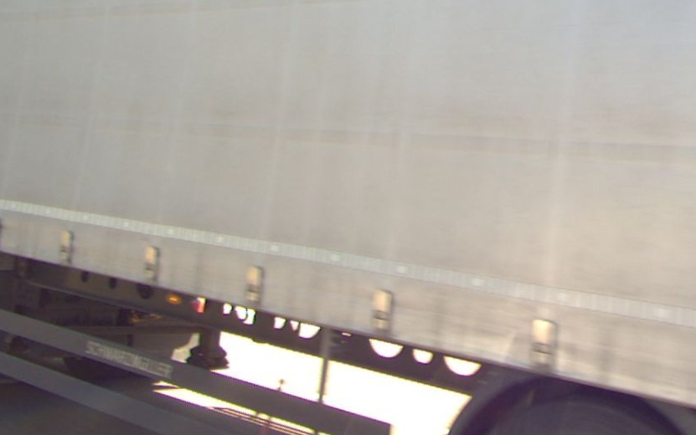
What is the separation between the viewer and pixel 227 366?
21.2ft

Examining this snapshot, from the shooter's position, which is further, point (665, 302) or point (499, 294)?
point (499, 294)

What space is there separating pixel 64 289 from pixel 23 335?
0.44m

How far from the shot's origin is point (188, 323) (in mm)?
4609

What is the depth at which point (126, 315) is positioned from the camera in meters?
5.35

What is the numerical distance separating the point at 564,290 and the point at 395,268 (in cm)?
68

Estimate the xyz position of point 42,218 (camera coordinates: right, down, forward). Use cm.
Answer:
(-146, 1, 448)

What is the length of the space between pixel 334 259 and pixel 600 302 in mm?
1117

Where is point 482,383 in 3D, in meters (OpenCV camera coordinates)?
(0.49, 0.59, 2.98)

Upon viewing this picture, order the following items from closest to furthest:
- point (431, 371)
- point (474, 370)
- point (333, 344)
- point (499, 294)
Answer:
point (499, 294) → point (474, 370) → point (431, 371) → point (333, 344)

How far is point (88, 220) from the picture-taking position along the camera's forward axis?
422 cm

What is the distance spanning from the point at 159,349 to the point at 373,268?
122 inches

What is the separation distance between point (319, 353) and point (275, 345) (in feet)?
0.68

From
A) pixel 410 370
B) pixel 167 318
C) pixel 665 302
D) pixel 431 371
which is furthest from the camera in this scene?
pixel 167 318

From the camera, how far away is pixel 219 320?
441 cm

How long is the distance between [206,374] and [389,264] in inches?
131

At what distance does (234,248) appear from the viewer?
11.4ft

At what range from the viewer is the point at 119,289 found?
13.9 ft

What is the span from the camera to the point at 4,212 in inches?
186

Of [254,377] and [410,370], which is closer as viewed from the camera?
[410,370]

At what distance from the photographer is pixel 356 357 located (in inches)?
145

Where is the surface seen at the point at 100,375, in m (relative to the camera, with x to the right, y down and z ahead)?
(-1.27, 0.81, 4.72)
